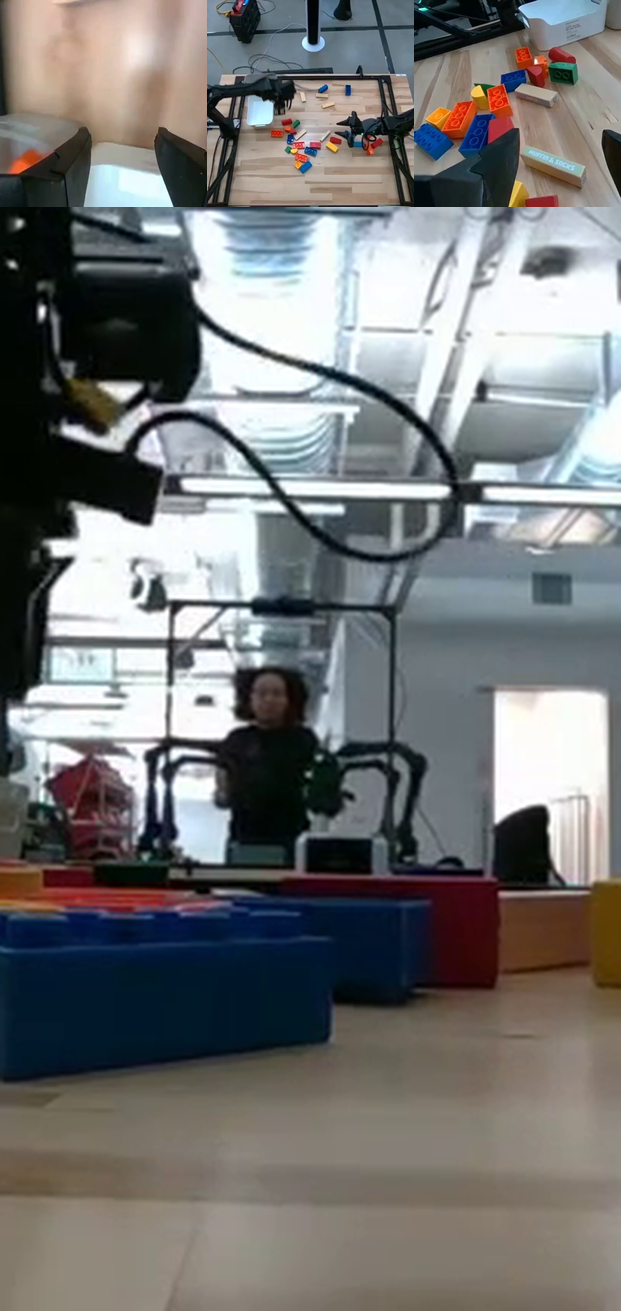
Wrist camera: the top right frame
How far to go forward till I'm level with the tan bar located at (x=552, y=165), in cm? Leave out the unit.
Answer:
6.7
